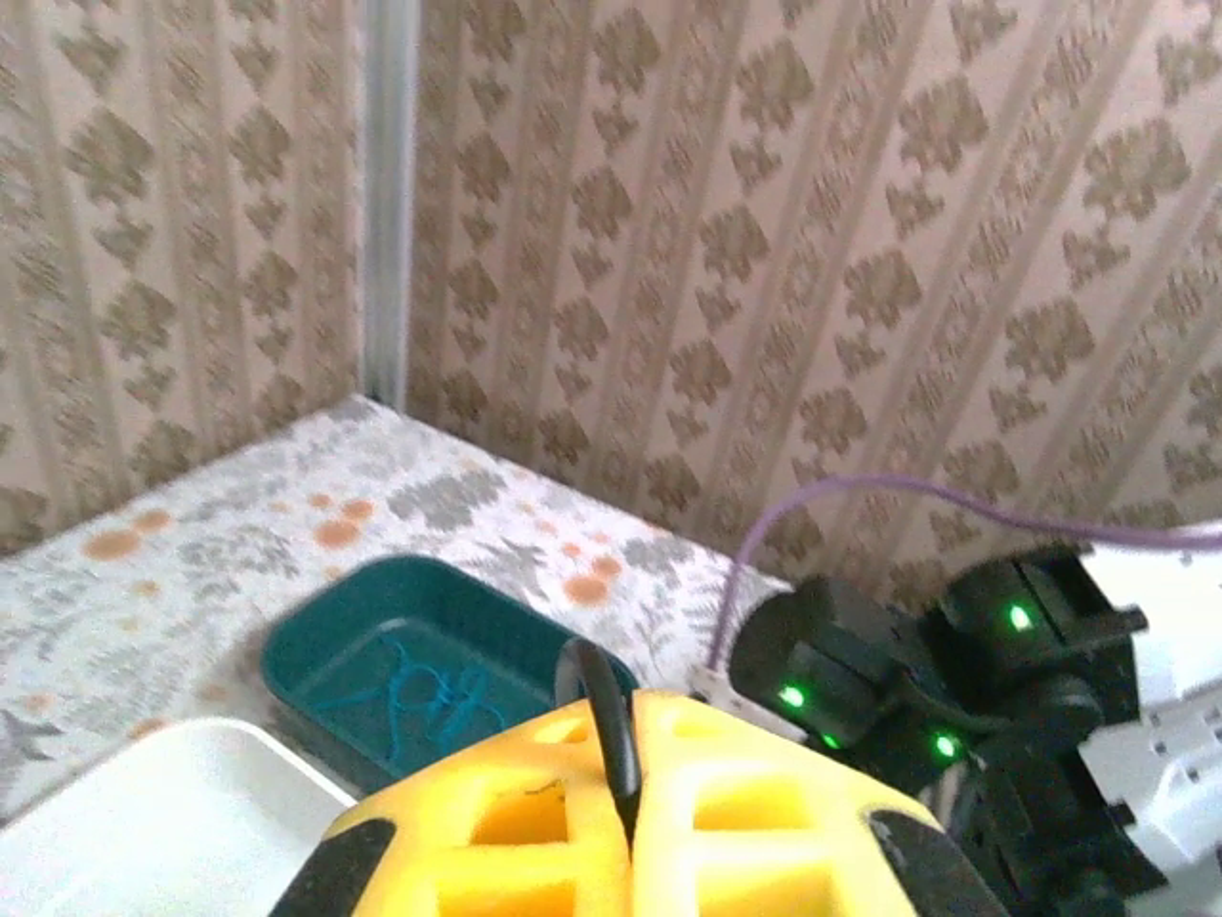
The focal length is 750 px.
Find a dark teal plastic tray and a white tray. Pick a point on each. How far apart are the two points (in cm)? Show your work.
Dark teal plastic tray: pixel (409, 660), depth ≈ 57.4 cm
White tray: pixel (201, 820), depth ≈ 44.5 cm
Gap in the image plane ≈ 11.1 cm
Depth gap = 57.4 - 44.5 = 12.9 cm
Straight-line distance = √(gap in the image plane² + depth gap²) = √(11.1² + 12.9²) = 17.0 cm
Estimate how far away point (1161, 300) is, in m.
0.567
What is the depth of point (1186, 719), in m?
0.383
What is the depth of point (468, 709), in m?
0.547
